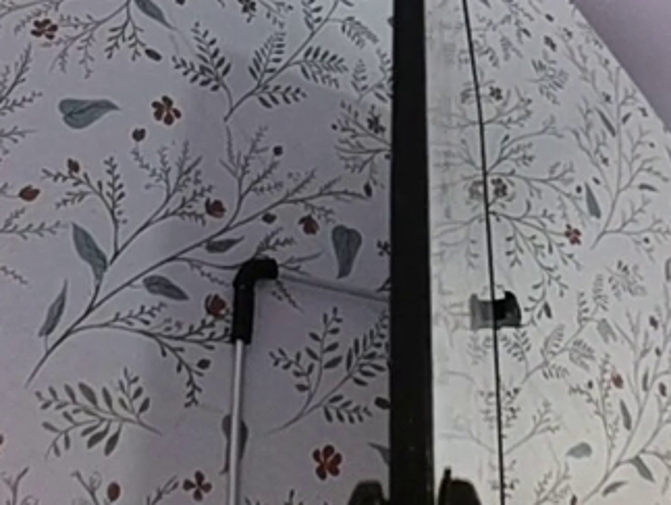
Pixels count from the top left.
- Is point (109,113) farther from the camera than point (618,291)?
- Nope.
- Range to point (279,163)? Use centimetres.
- 39.7cm.
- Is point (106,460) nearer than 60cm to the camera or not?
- Yep.
